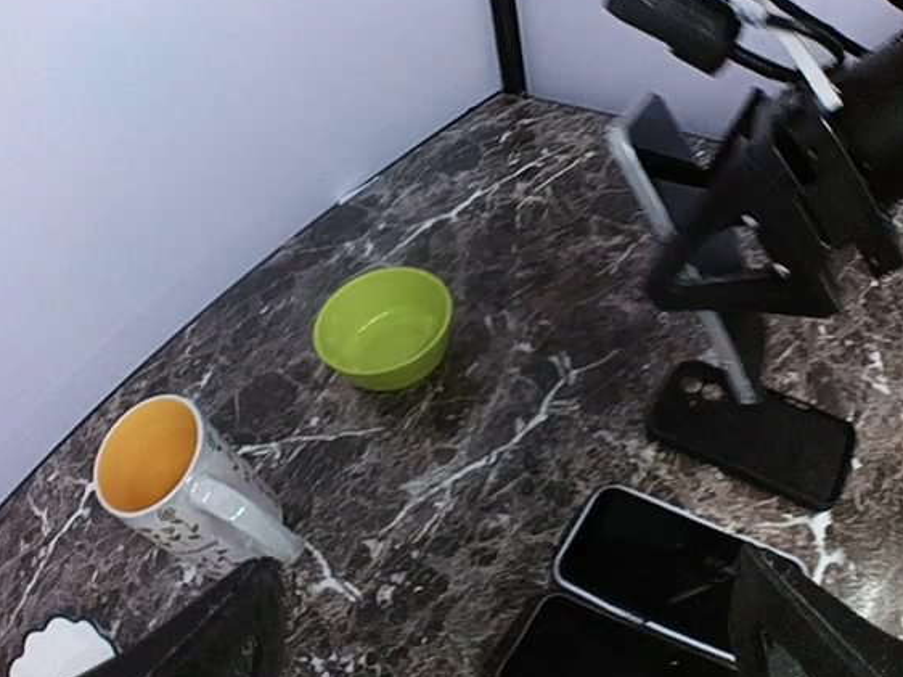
Question: Turn the picture upside down. Is the white mug now to the left or right of the phone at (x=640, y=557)?
Answer: right

Question: If the camera swivels sideways, in which direction, left or right, does the white mug get centred before it is lost?
Answer: left

